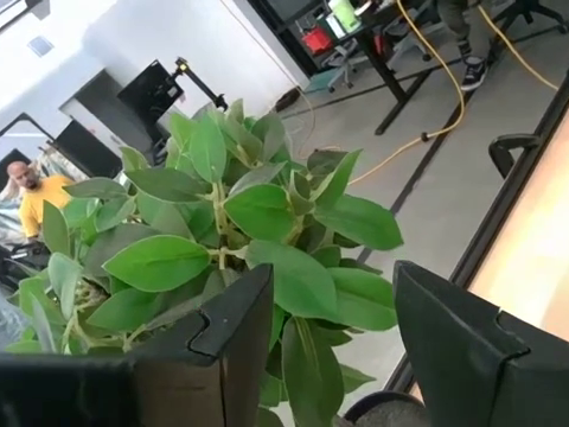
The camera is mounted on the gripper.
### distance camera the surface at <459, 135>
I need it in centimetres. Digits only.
242.6

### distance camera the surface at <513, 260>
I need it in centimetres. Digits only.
50.2

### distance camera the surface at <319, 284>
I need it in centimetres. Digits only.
15.1

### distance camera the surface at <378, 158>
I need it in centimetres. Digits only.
293.2

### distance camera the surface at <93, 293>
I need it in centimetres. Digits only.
18.9

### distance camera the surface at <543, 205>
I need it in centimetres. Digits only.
52.8

